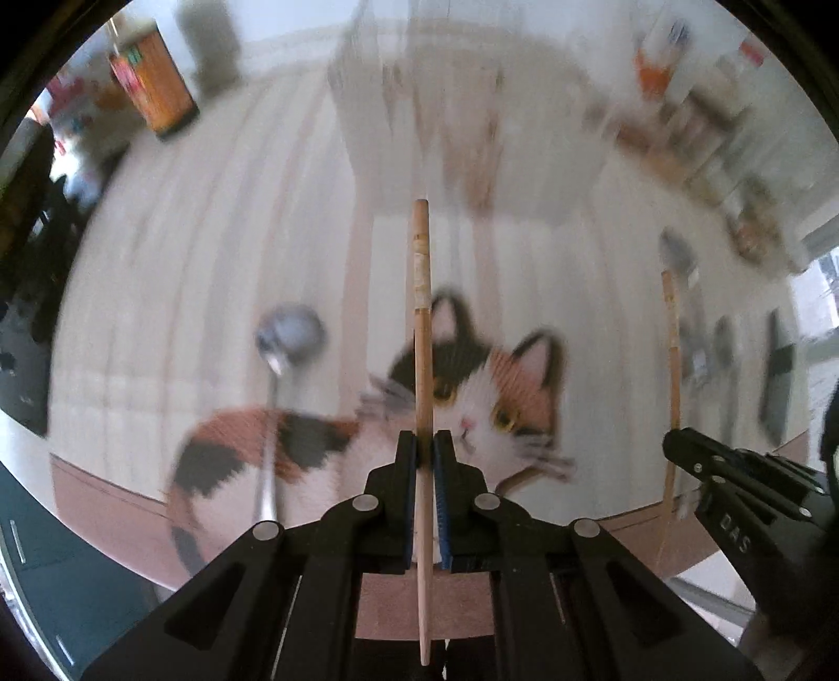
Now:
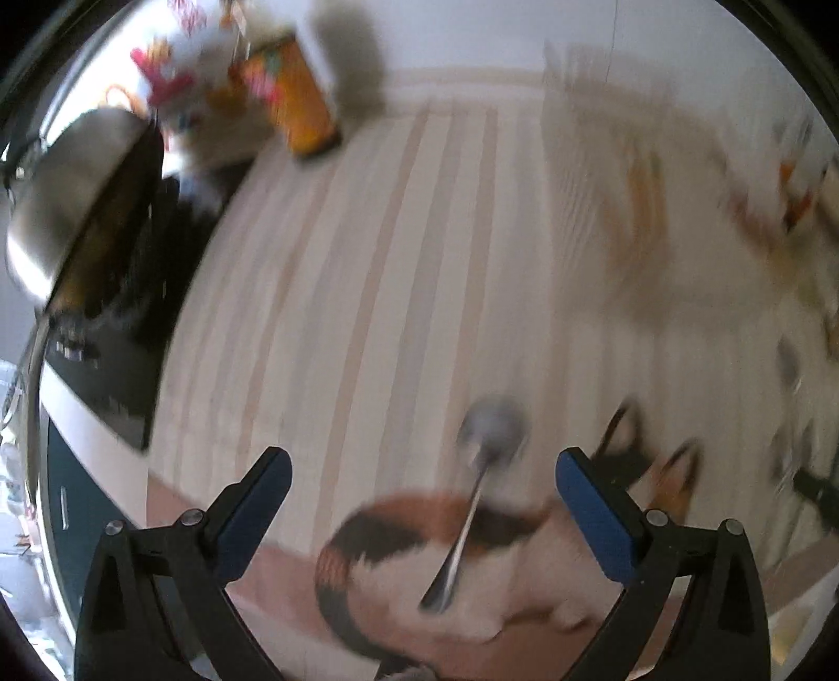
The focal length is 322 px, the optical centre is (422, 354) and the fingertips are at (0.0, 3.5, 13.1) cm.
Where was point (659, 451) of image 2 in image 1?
[496, 341]
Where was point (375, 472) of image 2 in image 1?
[195, 398]
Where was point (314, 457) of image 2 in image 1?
[153, 394]
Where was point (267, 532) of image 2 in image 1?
[126, 484]
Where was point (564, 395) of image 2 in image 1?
[364, 289]
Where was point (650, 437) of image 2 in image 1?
[480, 326]
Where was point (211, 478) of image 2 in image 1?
[87, 439]
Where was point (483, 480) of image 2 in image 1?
[285, 384]
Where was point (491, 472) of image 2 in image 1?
[293, 376]
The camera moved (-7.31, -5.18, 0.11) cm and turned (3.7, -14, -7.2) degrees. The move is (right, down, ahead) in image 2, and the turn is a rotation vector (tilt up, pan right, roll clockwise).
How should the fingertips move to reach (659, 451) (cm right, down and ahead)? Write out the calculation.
In image 1: (496, 341)
Lens distortion: too large to triangulate
Depth ≈ 16.5 cm
Right of the camera ≈ 15.9 cm
Down from the camera ≈ 6.5 cm
Offset = (right, down, depth) - fingertips = (15.9, 6.5, 16.5) - (0.0, 3.5, 13.1) = (15.9, 3.0, 3.4) cm
Would the fingertips close on that exact spot? no
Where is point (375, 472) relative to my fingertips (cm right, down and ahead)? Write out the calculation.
In image 1: (195, 398)
Lens distortion: too large to triangulate
Depth ≈ 19.3 cm
Right of the camera ≈ -3.0 cm
Down from the camera ≈ 7.5 cm
Offset = (right, down, depth) - fingertips = (-3.0, 7.5, 19.3) - (0.0, 3.5, 13.1) = (-3.0, 4.0, 6.2) cm
Would the fingertips close on that exact spot? no
